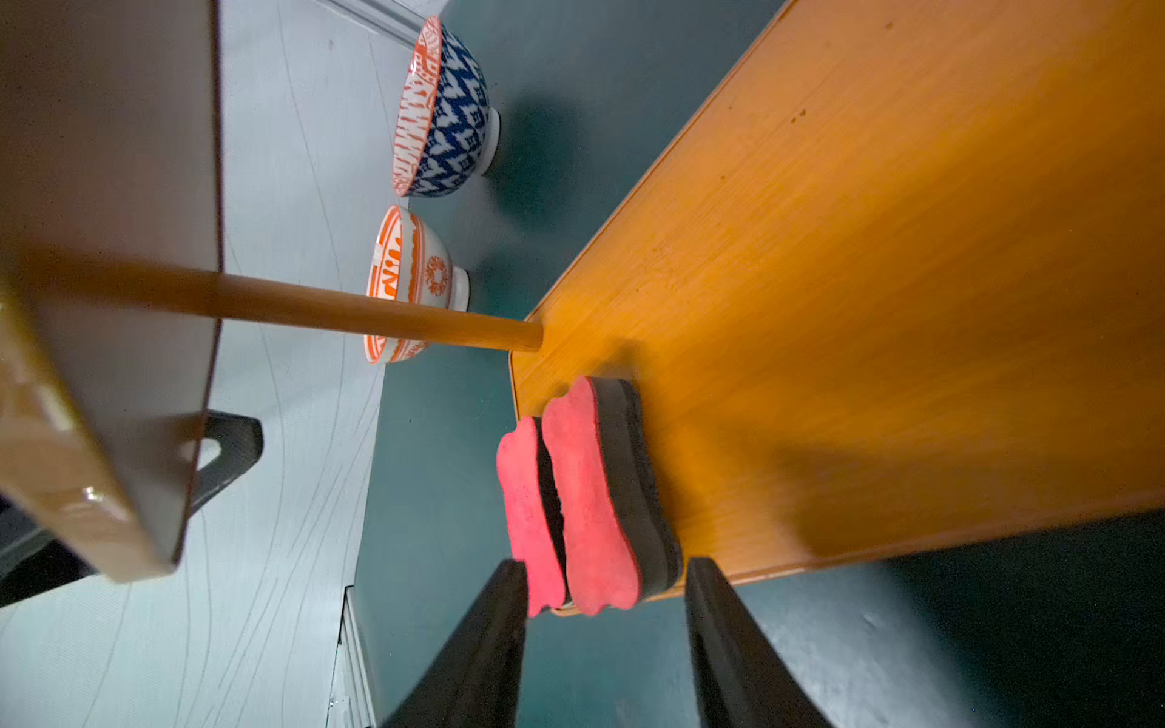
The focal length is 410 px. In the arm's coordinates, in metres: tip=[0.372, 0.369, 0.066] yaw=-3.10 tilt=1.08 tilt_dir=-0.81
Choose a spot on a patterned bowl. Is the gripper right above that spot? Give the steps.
Patterned bowl: at (446, 122)
Where the gripper would land: (728, 567)
Gap right in the picture ~ -0.154 m
Gap up in the picture ~ 0.234 m
Picture right, in the arm's axes = (cos(yaw), sin(yaw)) = (cos(-3.10), sin(-3.10)) = (-0.999, -0.042)
Picture up, in the arm's axes = (-sin(yaw), cos(yaw)) = (0.042, -0.999)
Move = gap right * picture right + gap up * picture up = -0.154 * (-0.999, -0.042) + 0.234 * (0.042, -0.999) = (0.164, -0.227) m
Goal = tip + move = (0.372, 0.369) + (0.164, -0.227) = (0.536, 0.142) m
Length of the move = sqrt(0.164**2 + (-0.227)**2) = 0.280 m
Lined up (within 0.02 m)? 0.280 >= 0.02, so no
